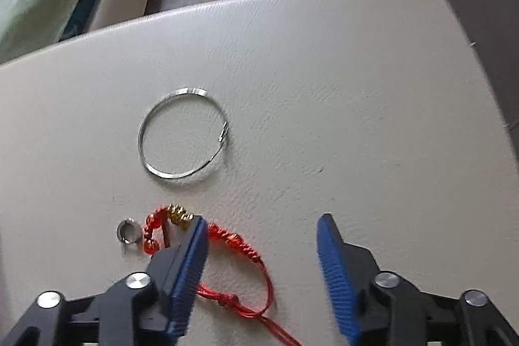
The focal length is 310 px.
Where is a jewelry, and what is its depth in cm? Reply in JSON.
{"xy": [169, 98], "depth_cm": 17.1}
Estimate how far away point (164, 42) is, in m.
0.190
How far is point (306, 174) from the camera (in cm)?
14.1
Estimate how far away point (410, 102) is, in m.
0.146
